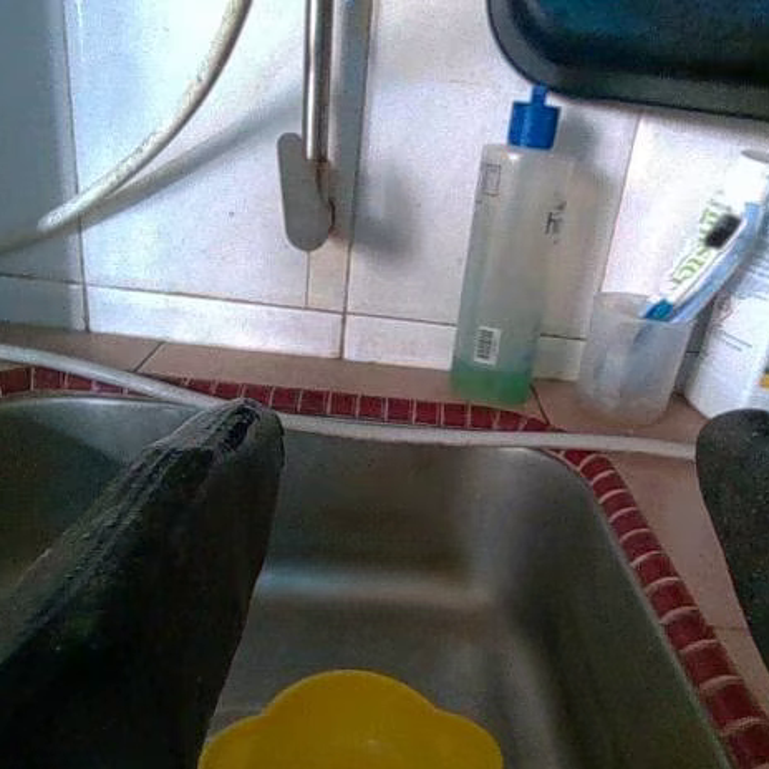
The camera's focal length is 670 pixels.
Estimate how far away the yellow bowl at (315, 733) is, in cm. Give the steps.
Real span ≈ 13.8 cm
Opposite edges: (219, 733), (488, 733)
Span in pixels = 488 - 219 = 269 px
Depth = focal length * real span / span in pixels = 670 * 13.8 / 269 = 34.4 cm
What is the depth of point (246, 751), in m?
0.32
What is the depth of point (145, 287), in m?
0.50
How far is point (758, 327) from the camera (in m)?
0.46
